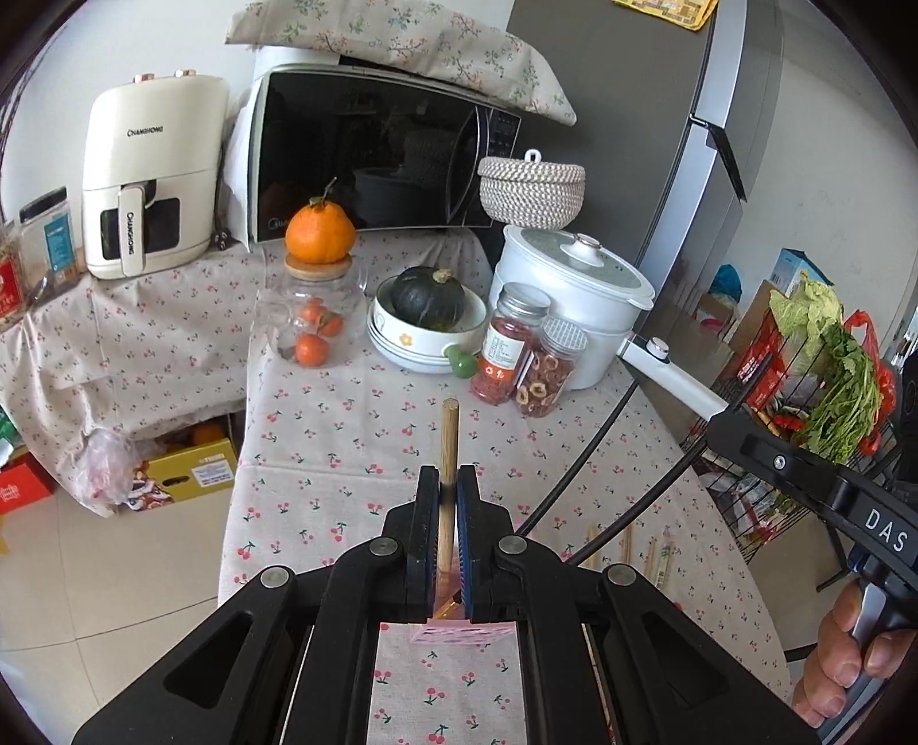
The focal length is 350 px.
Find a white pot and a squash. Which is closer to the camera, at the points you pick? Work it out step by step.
White pot: at (574, 298), depth ≈ 39.4 cm
Squash: at (428, 321), depth ≈ 43.5 cm
Depths: 39.4 < 43.5
Closer: white pot
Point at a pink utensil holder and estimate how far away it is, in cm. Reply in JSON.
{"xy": [459, 634], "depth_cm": 19.7}
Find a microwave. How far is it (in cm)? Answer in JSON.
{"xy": [379, 161], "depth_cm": 44.0}
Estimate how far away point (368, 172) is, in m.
0.443
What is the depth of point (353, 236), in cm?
37.2
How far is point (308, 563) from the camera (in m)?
0.253
